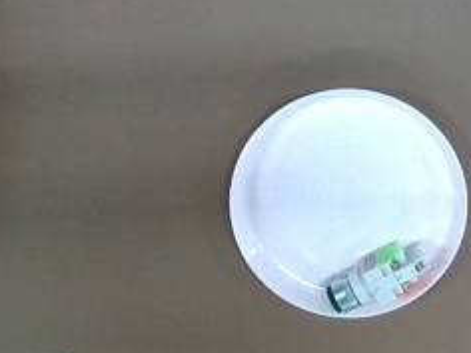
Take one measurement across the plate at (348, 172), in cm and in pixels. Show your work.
Real span: about 18.4 cm
Edges: (230, 203), (466, 203)
Span in pixels = 466 - 230 = 236 px
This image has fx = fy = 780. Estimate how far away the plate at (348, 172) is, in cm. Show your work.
Depth = focal length * real span / span in pixels = 780 * 18.4 / 236 = 60.8 cm
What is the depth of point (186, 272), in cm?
62.8
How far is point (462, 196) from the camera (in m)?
0.602
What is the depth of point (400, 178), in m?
0.609
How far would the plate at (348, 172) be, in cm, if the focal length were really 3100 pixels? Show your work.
Depth = focal length * real span / span in pixels = 3100 * 18.4 / 236 = 241.7 cm
